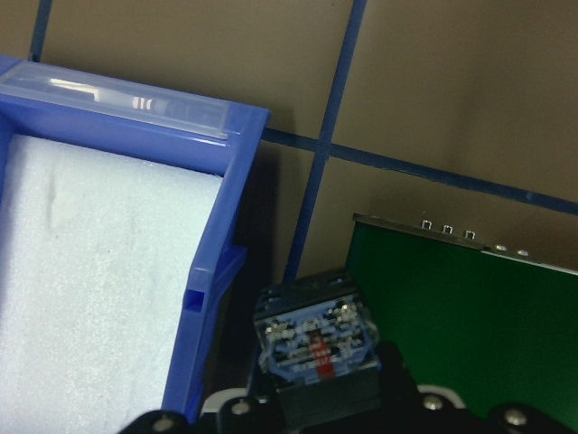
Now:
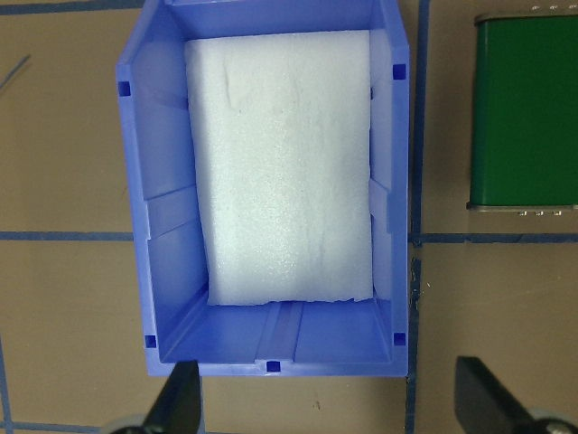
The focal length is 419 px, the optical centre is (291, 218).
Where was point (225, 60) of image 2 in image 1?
[54, 170]
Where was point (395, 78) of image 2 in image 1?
[188, 306]
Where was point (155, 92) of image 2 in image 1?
out of view
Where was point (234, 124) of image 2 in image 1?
[46, 250]
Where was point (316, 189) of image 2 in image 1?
[130, 355]
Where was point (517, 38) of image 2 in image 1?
[392, 255]
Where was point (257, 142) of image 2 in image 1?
[70, 279]
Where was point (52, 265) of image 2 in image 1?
out of view
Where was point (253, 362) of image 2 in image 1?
out of view
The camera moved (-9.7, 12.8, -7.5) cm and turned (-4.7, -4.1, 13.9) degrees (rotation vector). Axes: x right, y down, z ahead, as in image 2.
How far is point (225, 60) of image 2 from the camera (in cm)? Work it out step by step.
In image 1: (54, 170)
Lens distortion: small
With the camera's turn undone = (54, 170) rotated by (4.7, 4.1, -13.9) degrees = (82, 191)
Parallax in x = 82 - 225 = -143 px
Pixels from centre = 82 - 291 = -209 px
Depth = (focal length * move right - pixels from centre * move ahead) / parallax = (419 * (-9.7) - (-209) * (-7.5)) / (-143) = (-4064.3 - 1567.5) / (-143) = -5631.8 / (-143) = 39.4 cm
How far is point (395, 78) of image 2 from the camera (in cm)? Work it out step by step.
In image 1: (188, 306)
Lens distortion: small
With the camera's turn undone = (188, 306) rotated by (4.7, 4.1, -13.9) degrees = (240, 288)
Parallax in y = 288 - 78 = 210 px
Pixels from centre = 288 - 218 = 70 px
Depth = (focal length * move down - pixels from centre * move ahead) / parallax = (419 * 12.8 - 70 * (-7.5)) / 210 = (5363.2 - (-525)) / 210 = 5888.2 / 210 = 28.0 cm
